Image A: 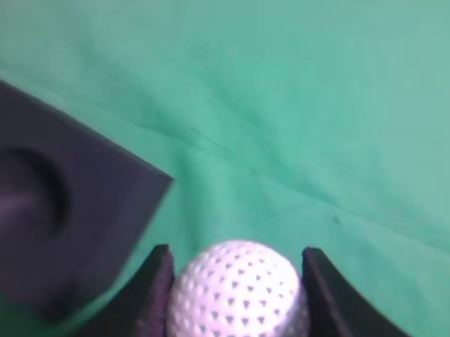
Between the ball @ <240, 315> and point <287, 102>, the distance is 188 mm.
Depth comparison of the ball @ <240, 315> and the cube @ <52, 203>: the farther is the cube.
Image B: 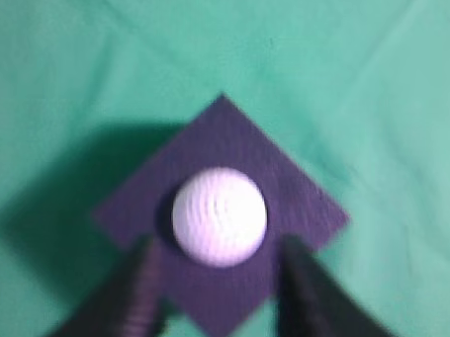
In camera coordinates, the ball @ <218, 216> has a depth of 202 mm.
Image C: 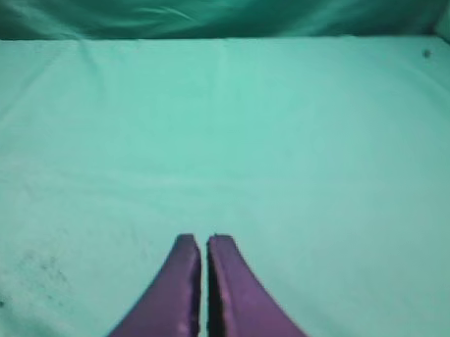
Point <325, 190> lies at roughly 410 mm from the camera.
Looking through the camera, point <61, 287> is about 320 mm away.
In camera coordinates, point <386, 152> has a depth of 452 mm.
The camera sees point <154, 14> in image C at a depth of 692 mm.
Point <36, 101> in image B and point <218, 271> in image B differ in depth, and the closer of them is point <218, 271> in image B.
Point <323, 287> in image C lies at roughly 330 mm from the camera.
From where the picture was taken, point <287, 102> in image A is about 261 mm away.
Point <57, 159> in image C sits 443 mm from the camera.
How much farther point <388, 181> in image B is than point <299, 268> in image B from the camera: 207 mm.
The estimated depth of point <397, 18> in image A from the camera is 271 mm.
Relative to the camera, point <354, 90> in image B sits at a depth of 310 mm.
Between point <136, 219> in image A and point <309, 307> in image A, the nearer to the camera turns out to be point <309, 307> in image A.
